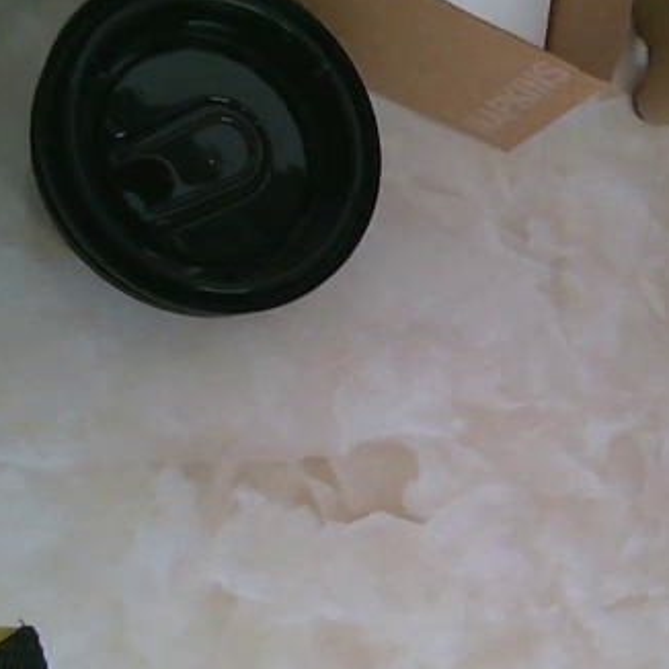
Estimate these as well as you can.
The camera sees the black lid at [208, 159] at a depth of 0.223m.
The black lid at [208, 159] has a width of 0.089m.
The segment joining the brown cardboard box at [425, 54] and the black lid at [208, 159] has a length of 0.076m.
